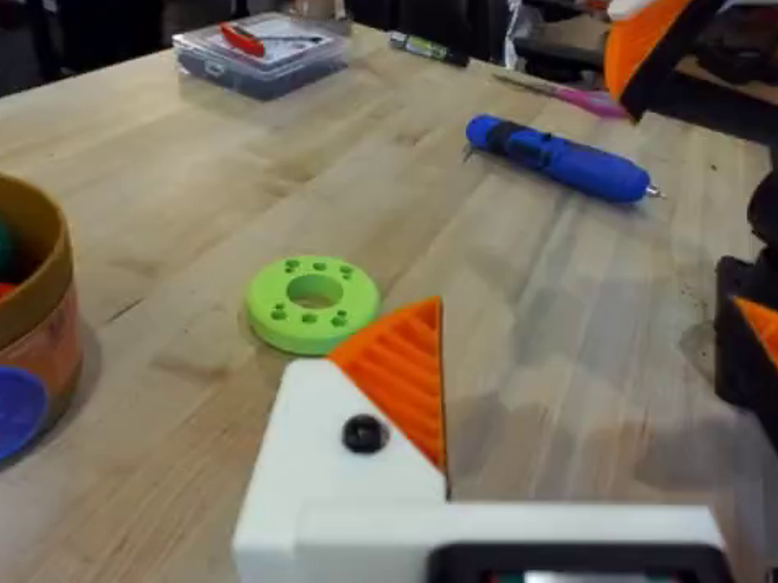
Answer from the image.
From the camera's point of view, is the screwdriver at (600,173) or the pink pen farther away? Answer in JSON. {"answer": "pink pen"}
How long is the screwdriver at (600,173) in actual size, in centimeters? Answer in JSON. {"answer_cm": 22.9}
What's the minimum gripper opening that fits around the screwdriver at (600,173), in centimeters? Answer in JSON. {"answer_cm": 4.4}
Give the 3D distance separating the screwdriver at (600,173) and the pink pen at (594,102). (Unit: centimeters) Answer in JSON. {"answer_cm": 29.4}
